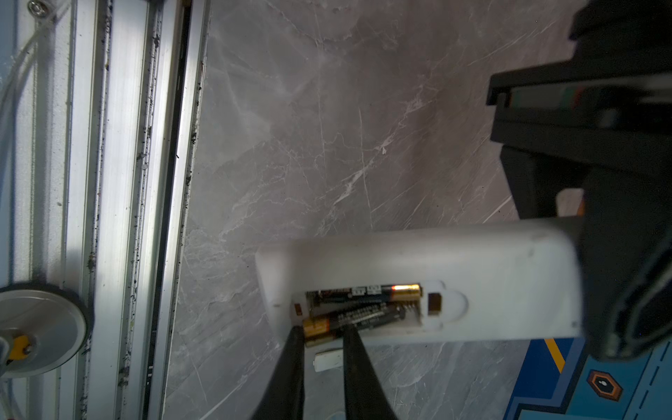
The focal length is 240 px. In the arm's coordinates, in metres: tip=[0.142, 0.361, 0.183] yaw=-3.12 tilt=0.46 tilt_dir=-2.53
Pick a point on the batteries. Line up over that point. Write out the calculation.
Batteries: at (366, 291)
Going straight down, the gripper lands at: (325, 337)
Offset right in the image ≈ 0.016 m
Offset up in the image ≈ 0.018 m
Image right, in the arm's axes = (cos(yaw), sin(yaw)) = (cos(-3.12), sin(-3.12)) = (-1.000, -0.022)
Image up, in the arm's axes = (-sin(yaw), cos(yaw)) = (0.022, -1.000)
Move = offset right · image right + offset up · image up = 0.016 · (-1.000, -0.022) + 0.018 · (0.022, -1.000) = (-0.016, -0.018) m
New position = tip + move = (0.142, 0.361) + (-0.016, -0.018) = (0.126, 0.343) m
Length of the move = √((-0.016)² + (-0.018)²) = 0.024 m
Lined up before the move (within 0.02 m)? 0.024 ≥ 0.02, so no
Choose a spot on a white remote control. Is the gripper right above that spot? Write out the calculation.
White remote control: at (418, 254)
Going straight down, the gripper lands at: (325, 337)
Offset right in the image ≈ 0.033 m
Offset up in the image ≈ 0.033 m
Image right, in the arm's axes = (cos(yaw), sin(yaw)) = (cos(-3.12), sin(-3.12)) = (-1.000, -0.022)
Image up, in the arm's axes = (-sin(yaw), cos(yaw)) = (0.022, -1.000)
Move = offset right · image right + offset up · image up = 0.033 · (-1.000, -0.022) + 0.033 · (0.022, -1.000) = (-0.032, -0.034) m
New position = tip + move = (0.142, 0.361) + (-0.032, -0.034) = (0.110, 0.327) m
Length of the move = √((-0.032)² + (-0.034)²) = 0.047 m
Lined up (within 0.02 m)? 0.047 ≥ 0.02, so no
